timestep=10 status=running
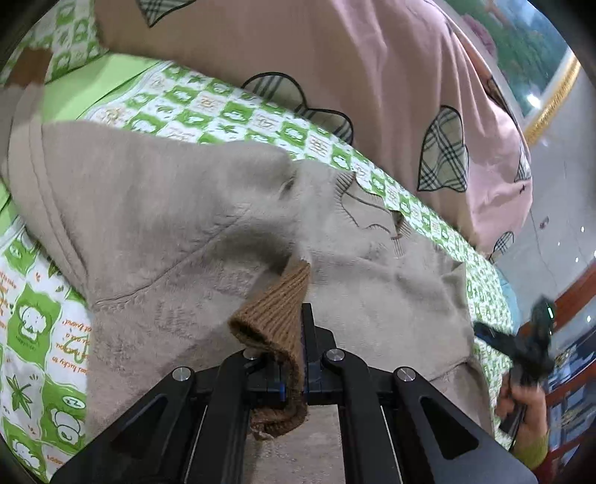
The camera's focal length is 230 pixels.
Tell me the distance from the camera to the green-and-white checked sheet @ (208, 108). Estimated at 23.3 cm.
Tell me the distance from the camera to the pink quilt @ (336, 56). Depth: 23.4 cm.
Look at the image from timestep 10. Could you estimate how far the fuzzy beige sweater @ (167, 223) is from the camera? 12.6 cm, roughly.
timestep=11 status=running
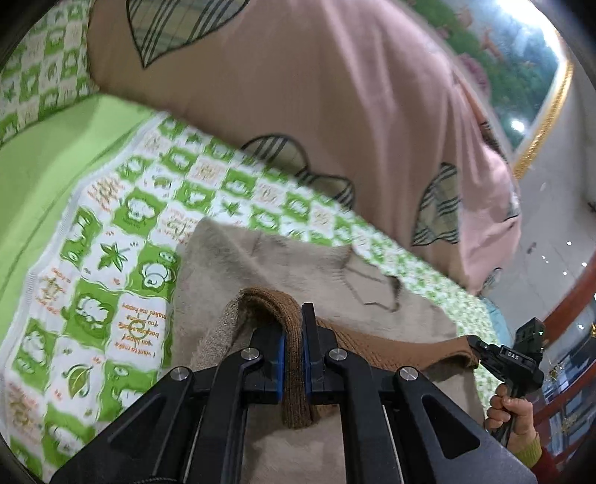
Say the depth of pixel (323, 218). Looks like 32.0 cm.
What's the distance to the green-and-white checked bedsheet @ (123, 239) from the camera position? Around 14.7 cm.
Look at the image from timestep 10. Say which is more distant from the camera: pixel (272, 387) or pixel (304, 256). Farther: pixel (304, 256)
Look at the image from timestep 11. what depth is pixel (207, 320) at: I'd estimate 13.6 cm.
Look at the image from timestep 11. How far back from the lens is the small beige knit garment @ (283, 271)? Around 22.0 cm.
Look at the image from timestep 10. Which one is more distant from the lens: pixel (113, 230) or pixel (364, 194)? Pixel (364, 194) is more distant.
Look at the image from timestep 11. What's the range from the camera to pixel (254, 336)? 9.1 cm, roughly.
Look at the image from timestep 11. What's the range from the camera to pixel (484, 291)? 67.7 cm from the camera.
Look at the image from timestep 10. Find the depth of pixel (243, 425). About 4.9 cm.
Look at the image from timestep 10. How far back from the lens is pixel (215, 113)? Pixel (215, 113) sits about 23.4 cm away.
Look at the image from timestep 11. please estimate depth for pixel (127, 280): Pixel (127, 280) sits about 13.5 cm away.
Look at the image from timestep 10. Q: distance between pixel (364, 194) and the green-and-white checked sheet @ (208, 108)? roughly 24.1 cm
